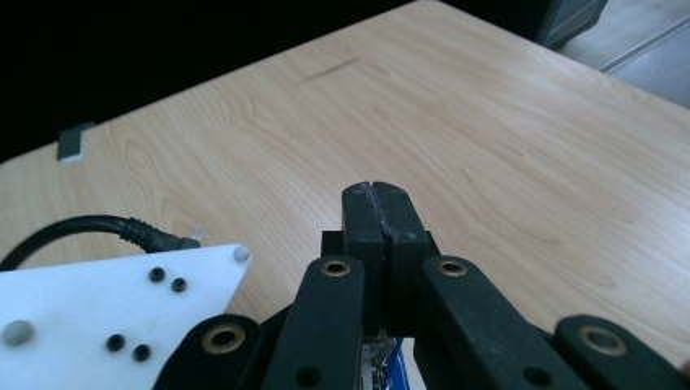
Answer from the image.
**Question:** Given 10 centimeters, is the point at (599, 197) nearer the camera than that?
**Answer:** No.

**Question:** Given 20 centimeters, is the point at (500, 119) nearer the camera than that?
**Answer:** No.

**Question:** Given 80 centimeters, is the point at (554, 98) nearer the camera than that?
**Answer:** Yes.

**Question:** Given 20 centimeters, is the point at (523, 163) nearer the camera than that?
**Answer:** No.

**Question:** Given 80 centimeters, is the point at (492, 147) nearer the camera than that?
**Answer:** Yes.

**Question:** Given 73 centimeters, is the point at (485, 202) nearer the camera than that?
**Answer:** Yes.

